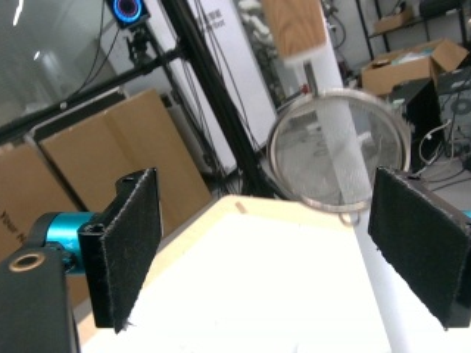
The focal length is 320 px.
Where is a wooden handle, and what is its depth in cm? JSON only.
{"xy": [293, 16], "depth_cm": 12.8}
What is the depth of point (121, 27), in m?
1.137
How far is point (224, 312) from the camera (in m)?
0.442
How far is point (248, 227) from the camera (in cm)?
60.6
